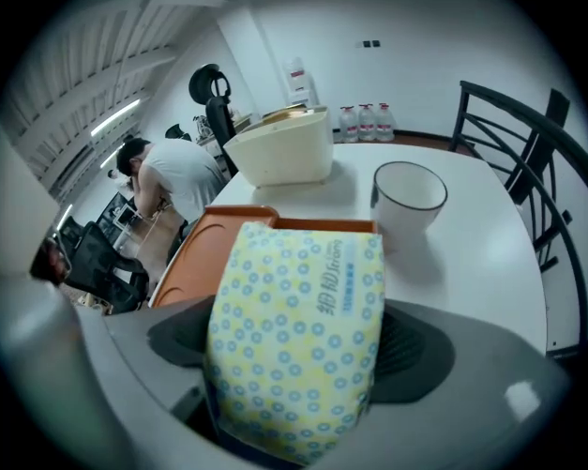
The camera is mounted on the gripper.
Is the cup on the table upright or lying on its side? The cup is upright.
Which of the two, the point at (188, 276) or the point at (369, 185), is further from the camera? Of the point at (188, 276) and the point at (369, 185), the more distant from the viewpoint is the point at (369, 185).
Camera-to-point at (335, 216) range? The distance from the camera to the point at (335, 216) comes out to 0.234 m.
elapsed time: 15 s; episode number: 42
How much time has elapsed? The elapsed time is 15 seconds.
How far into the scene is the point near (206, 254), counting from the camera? From the viewpoint of this photo, the point near (206, 254) is 0.172 m away.
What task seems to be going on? Picking up or placing a soft packet
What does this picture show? A gripper holds a patterned soft packet over a white table with a cup, a cream bin and an orange-brown tray, while a person leans over in the room behind.
